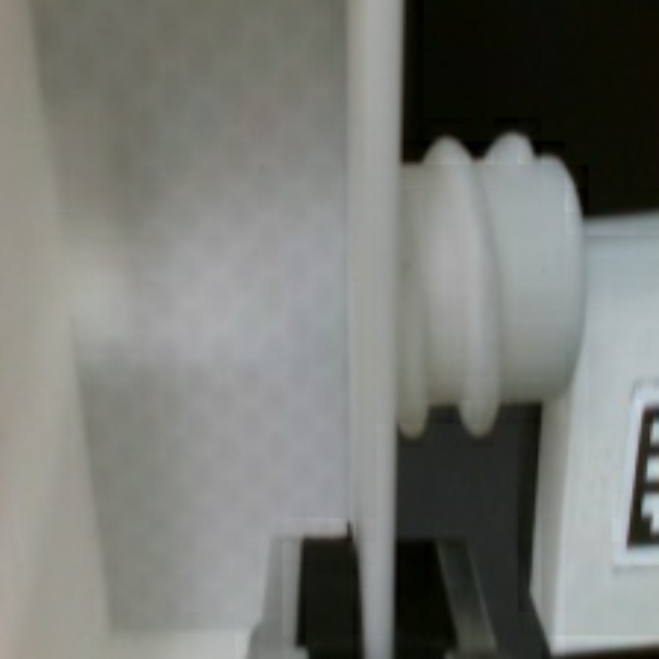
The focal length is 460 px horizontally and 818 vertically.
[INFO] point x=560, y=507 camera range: 9.8 centimetres.
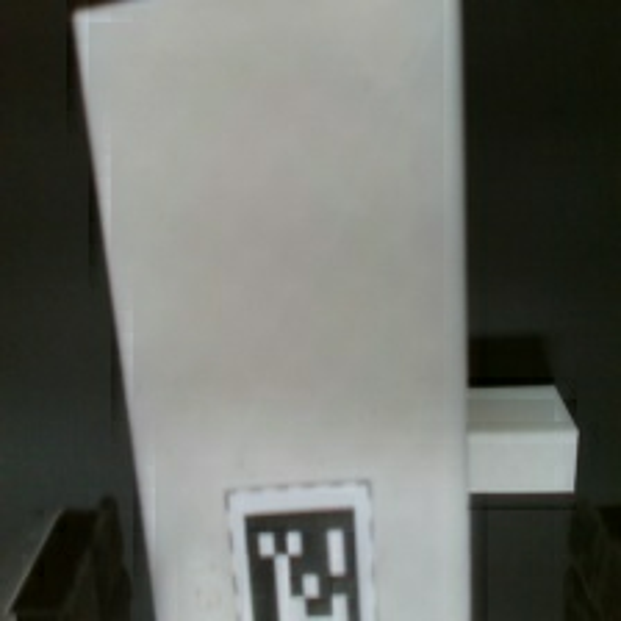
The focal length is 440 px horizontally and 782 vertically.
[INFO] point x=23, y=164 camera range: 25.0 centimetres.
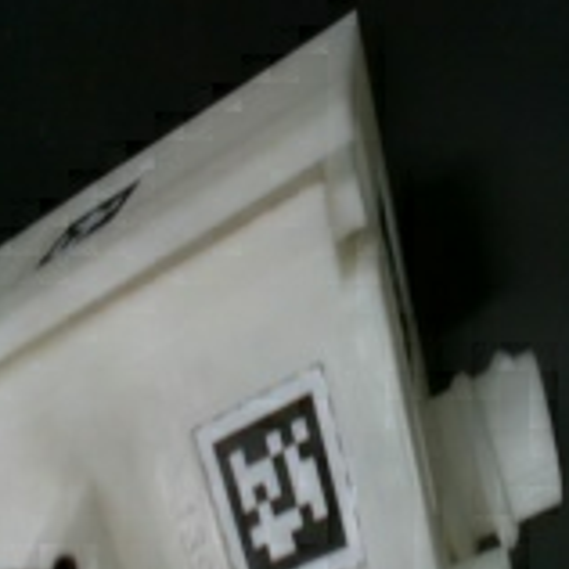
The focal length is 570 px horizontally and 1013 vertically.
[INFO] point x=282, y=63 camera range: 14.6 centimetres.
